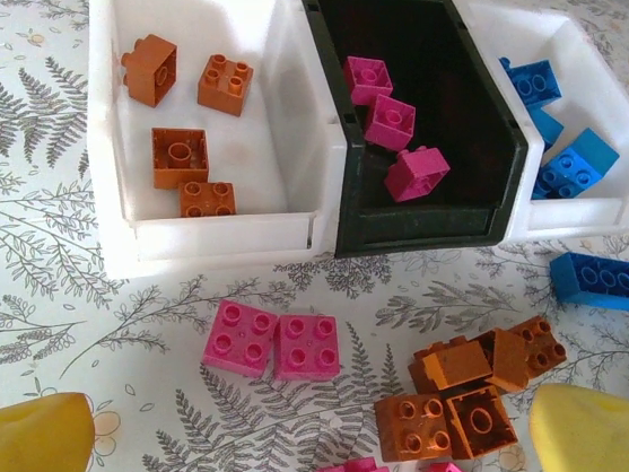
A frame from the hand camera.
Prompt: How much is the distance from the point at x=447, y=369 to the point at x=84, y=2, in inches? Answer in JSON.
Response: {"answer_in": 14.3}

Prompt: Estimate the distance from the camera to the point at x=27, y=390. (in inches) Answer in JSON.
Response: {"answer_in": 7.9}

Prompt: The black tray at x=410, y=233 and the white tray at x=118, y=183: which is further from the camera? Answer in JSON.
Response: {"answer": "black tray"}

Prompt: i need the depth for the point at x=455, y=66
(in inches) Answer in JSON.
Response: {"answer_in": 12.3}

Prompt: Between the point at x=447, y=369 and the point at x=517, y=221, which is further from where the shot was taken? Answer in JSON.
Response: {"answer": "point at x=517, y=221"}

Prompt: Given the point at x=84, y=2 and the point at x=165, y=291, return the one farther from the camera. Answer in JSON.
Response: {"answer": "point at x=84, y=2"}

